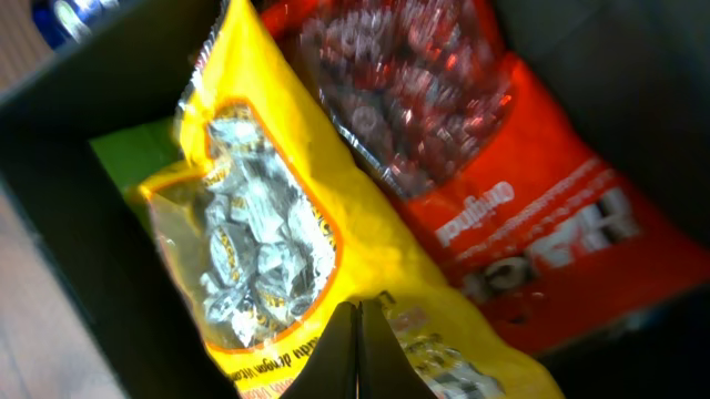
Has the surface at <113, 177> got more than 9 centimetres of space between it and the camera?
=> Yes
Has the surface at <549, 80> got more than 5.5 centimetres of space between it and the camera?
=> Yes
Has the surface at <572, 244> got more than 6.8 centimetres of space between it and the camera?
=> Yes
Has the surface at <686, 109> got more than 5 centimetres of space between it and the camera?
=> Yes
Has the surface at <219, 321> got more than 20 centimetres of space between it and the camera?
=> No
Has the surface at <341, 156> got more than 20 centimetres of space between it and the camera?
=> No
